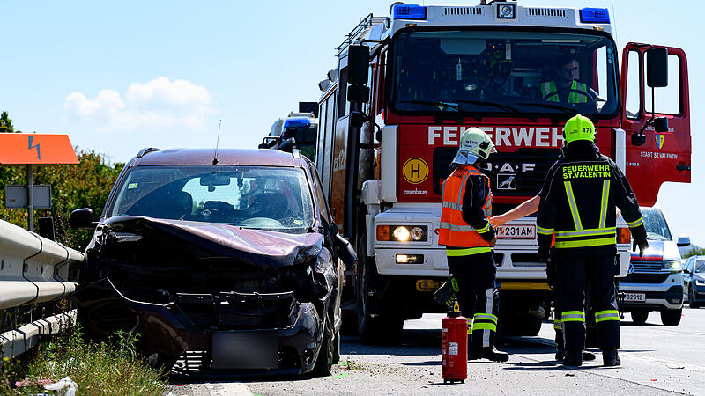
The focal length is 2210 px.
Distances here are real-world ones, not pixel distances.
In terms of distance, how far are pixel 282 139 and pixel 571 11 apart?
1662cm

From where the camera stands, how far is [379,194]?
2334 centimetres

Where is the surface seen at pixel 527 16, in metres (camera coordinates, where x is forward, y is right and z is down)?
(23.80, 1.89, -1.96)

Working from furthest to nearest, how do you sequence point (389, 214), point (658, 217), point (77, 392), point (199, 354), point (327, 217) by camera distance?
point (658, 217)
point (389, 214)
point (327, 217)
point (199, 354)
point (77, 392)

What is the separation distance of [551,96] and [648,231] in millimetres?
14454

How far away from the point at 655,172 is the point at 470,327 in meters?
10.8

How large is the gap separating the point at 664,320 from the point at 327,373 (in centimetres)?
2239

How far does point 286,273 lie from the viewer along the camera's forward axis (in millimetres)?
14961

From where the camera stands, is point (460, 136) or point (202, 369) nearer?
point (202, 369)

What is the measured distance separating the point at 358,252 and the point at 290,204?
7541mm

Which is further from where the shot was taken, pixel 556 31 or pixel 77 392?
pixel 556 31

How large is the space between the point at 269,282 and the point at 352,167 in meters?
10.3

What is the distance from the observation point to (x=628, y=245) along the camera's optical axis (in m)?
23.1

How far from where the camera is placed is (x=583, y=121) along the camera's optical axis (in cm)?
1861

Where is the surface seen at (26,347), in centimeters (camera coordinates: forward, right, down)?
(1325, -196, 90)

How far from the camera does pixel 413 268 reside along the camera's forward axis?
2239 cm

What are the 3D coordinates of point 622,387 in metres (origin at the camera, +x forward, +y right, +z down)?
(14.90, 1.82, 1.28)

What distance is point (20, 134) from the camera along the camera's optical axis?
30.5m

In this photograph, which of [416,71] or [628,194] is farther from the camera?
[416,71]

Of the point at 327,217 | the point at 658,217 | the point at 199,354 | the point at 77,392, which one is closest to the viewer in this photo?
the point at 77,392

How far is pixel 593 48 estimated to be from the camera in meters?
23.8

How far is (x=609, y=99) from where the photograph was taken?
2344 centimetres

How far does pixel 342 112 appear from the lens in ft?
92.1
